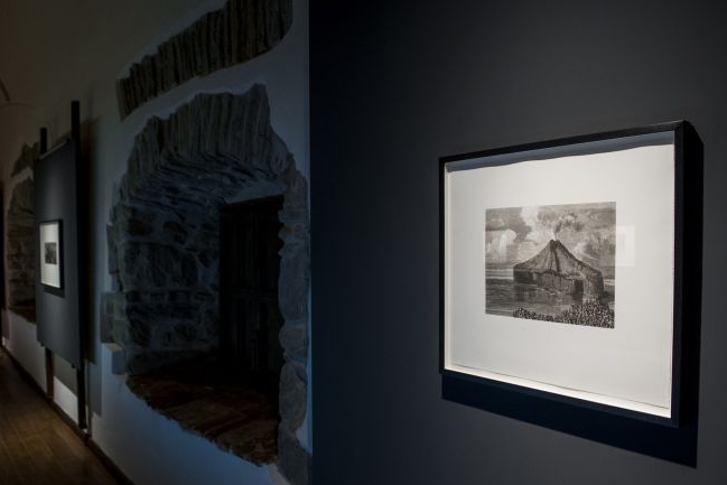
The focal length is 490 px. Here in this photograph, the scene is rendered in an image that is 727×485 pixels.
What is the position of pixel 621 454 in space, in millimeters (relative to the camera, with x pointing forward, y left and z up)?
(874, -456, -376)

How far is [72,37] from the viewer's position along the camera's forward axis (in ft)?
10.4

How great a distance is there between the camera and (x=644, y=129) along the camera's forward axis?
31.2 inches

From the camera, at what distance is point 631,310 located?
2.69ft

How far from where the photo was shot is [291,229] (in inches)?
61.5

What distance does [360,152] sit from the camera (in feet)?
4.28

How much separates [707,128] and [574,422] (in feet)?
1.81

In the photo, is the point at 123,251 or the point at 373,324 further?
the point at 123,251

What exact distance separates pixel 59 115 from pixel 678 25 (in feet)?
14.3

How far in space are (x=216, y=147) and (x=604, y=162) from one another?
1.48m

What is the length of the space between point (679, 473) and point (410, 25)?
1.05 meters

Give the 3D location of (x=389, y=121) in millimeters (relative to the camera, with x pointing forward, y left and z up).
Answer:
(1232, -63, 302)

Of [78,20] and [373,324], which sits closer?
[373,324]

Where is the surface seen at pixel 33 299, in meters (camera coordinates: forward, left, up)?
(6.04, 4.27, -0.74)

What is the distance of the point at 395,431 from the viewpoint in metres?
1.22

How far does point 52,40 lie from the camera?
3.40 metres

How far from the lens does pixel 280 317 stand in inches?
98.1

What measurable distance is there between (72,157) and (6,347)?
14.9 feet

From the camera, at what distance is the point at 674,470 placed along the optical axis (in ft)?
2.70

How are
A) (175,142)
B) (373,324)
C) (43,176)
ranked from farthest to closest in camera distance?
(43,176) → (175,142) → (373,324)

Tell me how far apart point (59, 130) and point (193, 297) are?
6.96 feet

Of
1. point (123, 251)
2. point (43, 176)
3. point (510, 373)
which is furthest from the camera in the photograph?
point (43, 176)

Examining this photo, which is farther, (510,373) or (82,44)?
(82,44)
